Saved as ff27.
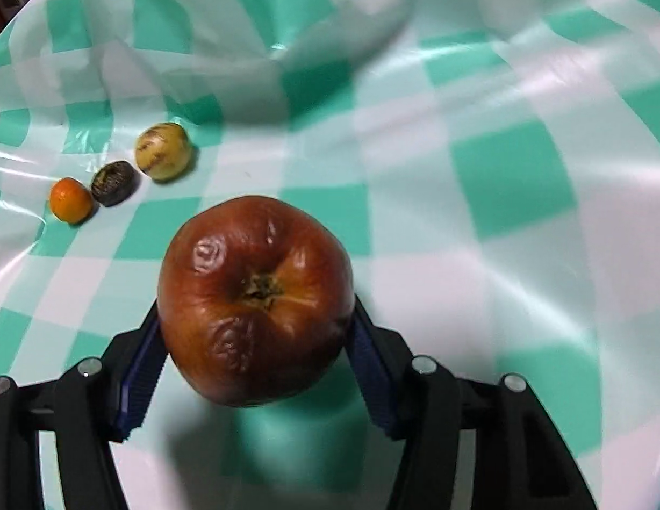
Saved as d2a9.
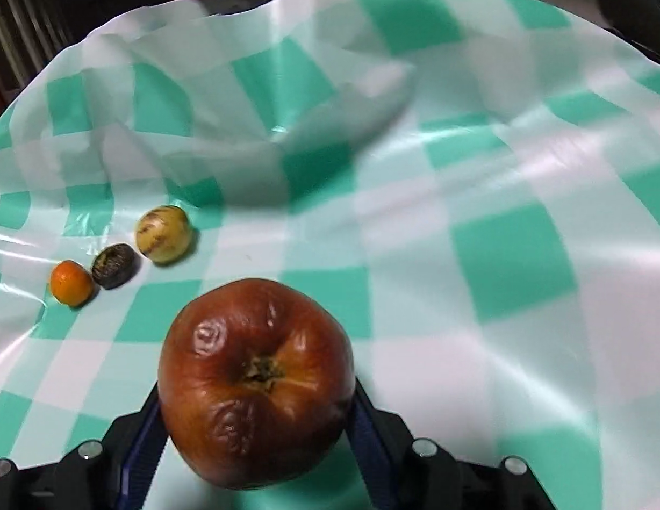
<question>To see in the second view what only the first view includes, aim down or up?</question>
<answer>down</answer>
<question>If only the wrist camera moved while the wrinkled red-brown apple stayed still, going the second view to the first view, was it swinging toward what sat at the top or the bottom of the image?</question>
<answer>the bottom</answer>
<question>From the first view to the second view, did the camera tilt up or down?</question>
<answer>up</answer>
